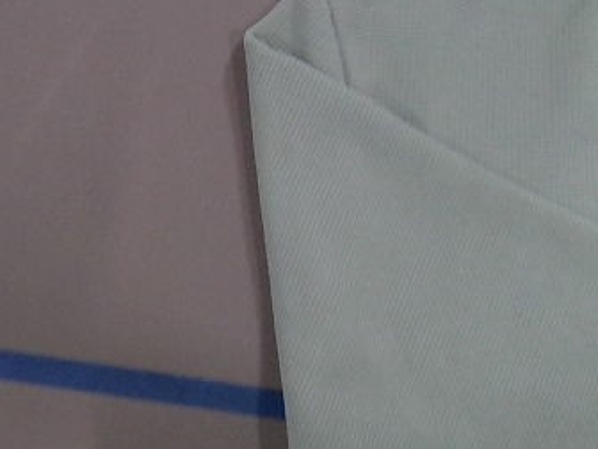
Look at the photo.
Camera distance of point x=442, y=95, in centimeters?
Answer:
Approximately 31.2 cm.
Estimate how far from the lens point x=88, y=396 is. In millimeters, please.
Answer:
Approximately 253 mm.
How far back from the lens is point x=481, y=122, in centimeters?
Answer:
Approximately 31.1 cm.
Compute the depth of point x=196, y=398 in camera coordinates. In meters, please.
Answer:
Approximately 0.260 m.
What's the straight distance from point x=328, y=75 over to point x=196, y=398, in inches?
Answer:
Approximately 5.0 in.
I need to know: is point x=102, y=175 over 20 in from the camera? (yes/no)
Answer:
No.
